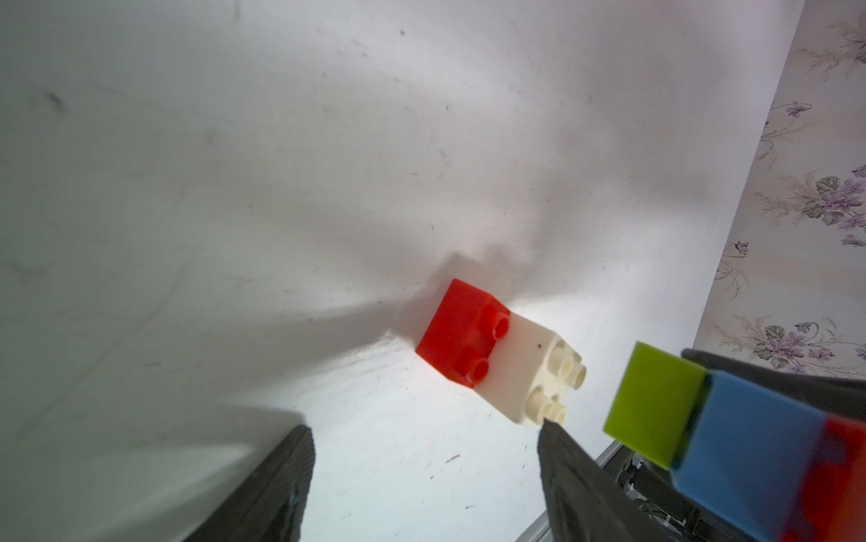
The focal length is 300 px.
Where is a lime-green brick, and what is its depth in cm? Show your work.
Location: (663, 380)
Edges: (635, 450), (673, 355)
Size in pixels = √((673 − 635)² + (450 − 355)²) = 102 px
Actual size ≈ 3.0 cm
Distance from the camera = focal length × actual size / size in pixels = 300 × 3.0 / 102 = 8.8 cm
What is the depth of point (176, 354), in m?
0.069
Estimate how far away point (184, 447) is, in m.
0.075
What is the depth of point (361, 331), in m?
0.098
